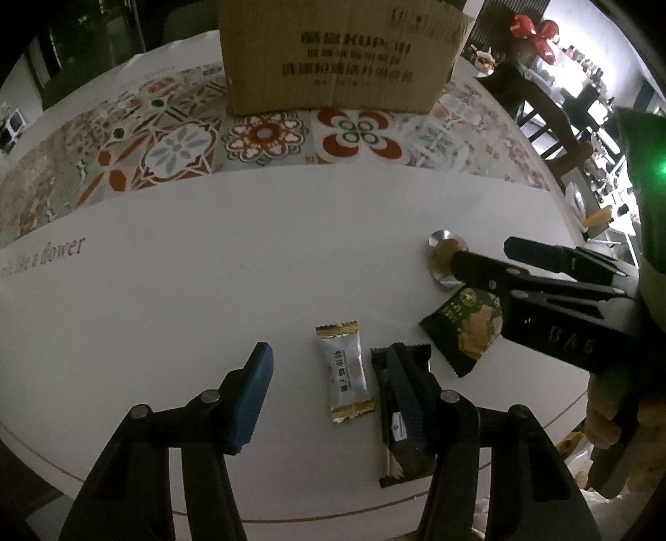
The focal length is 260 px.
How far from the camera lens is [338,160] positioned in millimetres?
200

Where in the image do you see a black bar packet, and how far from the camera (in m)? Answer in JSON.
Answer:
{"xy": [402, 454], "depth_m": 0.122}

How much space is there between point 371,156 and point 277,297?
14.9cm

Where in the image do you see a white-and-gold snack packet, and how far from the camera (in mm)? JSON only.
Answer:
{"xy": [344, 373], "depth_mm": 136}

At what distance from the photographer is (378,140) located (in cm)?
21.6

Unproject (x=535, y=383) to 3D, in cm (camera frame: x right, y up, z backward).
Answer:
(17.7, -8.6, -15.4)

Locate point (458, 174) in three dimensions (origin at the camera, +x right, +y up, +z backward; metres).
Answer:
(0.128, 0.109, -0.216)

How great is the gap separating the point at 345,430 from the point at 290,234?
13.1 centimetres

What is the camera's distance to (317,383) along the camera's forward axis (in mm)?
142

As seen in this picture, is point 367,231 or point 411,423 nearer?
point 411,423

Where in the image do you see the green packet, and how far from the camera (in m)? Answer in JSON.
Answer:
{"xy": [462, 333], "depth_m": 0.152}

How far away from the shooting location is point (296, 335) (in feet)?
0.492

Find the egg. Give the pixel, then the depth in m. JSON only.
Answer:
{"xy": [441, 254], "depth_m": 0.171}

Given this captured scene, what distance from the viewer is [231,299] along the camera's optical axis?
15.3cm

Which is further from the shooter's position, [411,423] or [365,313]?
[365,313]

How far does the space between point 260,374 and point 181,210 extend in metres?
0.148

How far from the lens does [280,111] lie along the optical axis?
0.707ft

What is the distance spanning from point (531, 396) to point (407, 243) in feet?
0.564

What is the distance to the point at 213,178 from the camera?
0.596ft

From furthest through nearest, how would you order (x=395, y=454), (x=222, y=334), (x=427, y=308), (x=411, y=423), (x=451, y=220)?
(x=451, y=220), (x=427, y=308), (x=222, y=334), (x=395, y=454), (x=411, y=423)

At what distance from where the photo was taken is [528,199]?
226 millimetres
